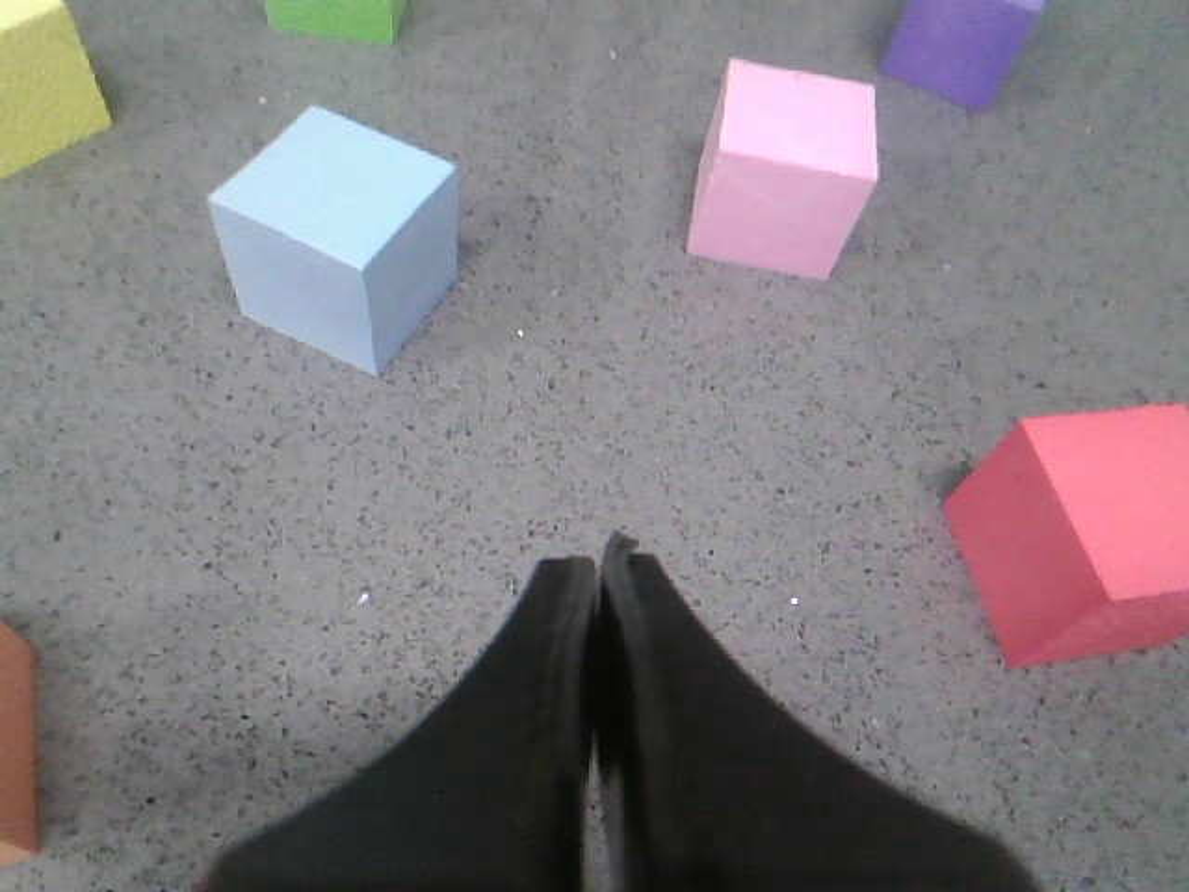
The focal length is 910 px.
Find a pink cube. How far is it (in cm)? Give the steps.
Location: (790, 158)
Edges: (769, 268), (807, 72)
Span in the image = sqrt((807 - 769)**2 + (268 - 72)**2) = 200 px
True span ~ 8.1 cm
Depth = focal length * true span / span in the image = 910 * 8.1 / 200 = 36.9 cm
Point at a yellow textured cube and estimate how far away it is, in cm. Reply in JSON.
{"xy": [51, 101], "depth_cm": 37.0}
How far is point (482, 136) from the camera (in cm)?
42.3
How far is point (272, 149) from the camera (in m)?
0.318
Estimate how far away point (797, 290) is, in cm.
39.1
